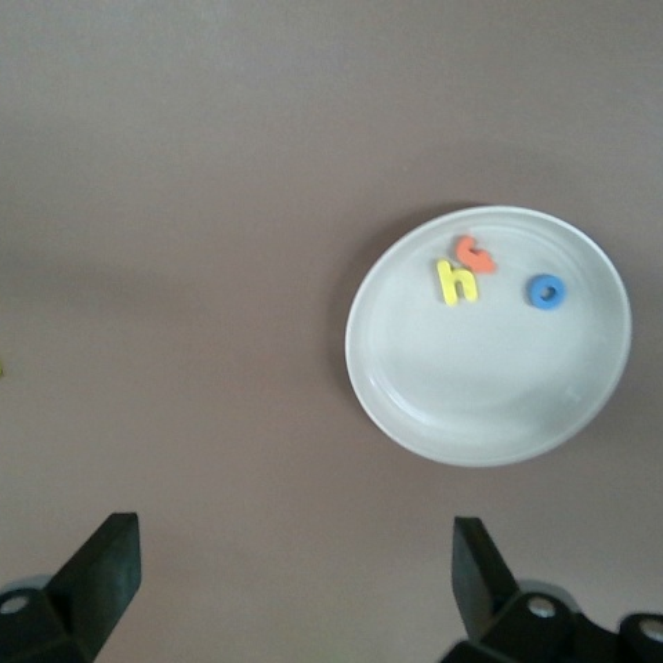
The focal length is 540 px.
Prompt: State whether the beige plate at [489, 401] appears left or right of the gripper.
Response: Right

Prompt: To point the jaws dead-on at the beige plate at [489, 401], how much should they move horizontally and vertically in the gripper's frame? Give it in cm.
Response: Right by 13.3 centimeters; down by 2.2 centimeters

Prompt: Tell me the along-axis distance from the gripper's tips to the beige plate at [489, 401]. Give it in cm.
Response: Approximately 25.1 centimeters

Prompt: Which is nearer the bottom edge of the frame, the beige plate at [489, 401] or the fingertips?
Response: The fingertips

